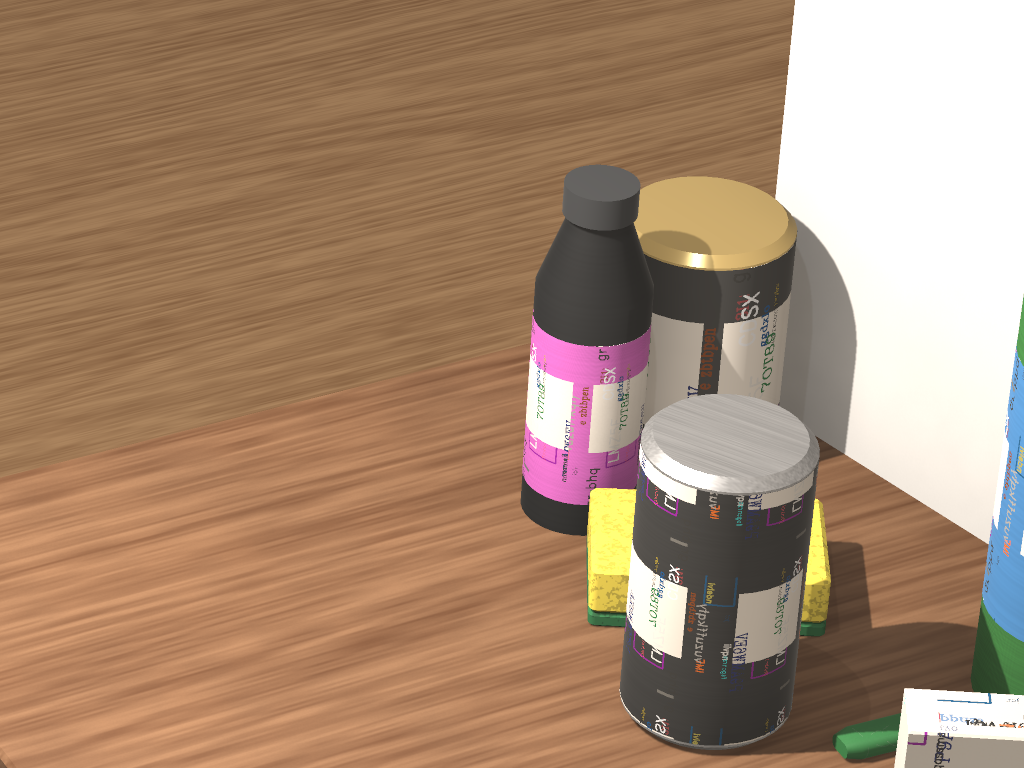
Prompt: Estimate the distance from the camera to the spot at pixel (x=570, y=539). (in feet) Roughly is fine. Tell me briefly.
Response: 5 ft, roughly.

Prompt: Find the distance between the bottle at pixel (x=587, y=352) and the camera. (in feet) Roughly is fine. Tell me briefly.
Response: 5 ft, roughly.

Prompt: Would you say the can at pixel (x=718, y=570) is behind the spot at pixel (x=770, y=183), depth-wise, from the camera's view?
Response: no

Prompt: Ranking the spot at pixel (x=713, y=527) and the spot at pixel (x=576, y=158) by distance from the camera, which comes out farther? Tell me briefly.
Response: It would be the spot at pixel (x=576, y=158).

